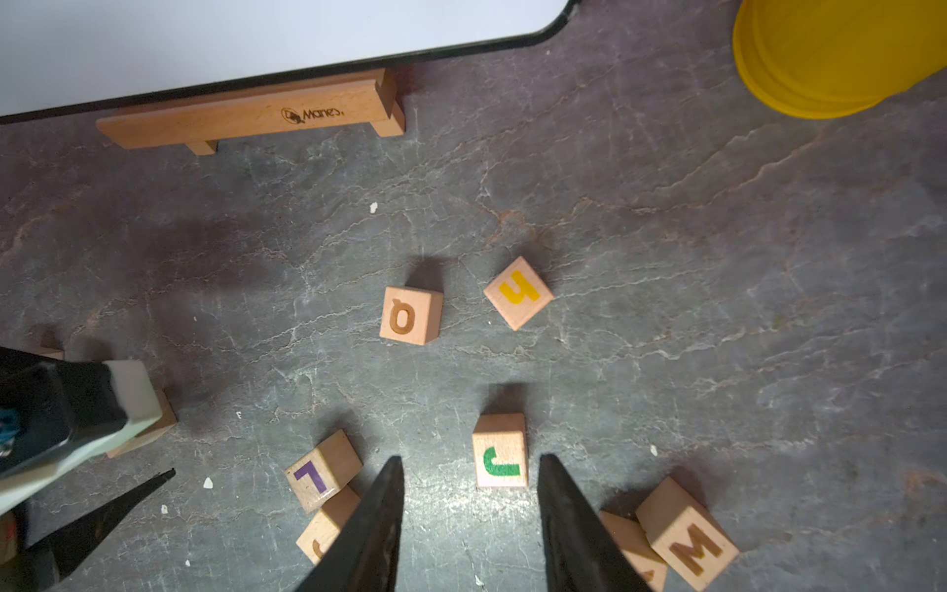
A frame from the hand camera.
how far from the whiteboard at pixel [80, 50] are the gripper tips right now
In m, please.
0.297m
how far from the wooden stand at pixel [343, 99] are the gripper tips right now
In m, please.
0.182m
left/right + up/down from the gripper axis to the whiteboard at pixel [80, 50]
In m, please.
left 0.222m; up 0.117m
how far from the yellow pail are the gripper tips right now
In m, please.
0.231m
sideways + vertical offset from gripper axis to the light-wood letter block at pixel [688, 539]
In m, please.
right 0.113m; down 0.096m
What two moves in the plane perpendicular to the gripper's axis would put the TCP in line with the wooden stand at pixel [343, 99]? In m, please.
left 0.069m; up 0.093m
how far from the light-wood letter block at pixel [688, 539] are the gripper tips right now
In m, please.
0.153m
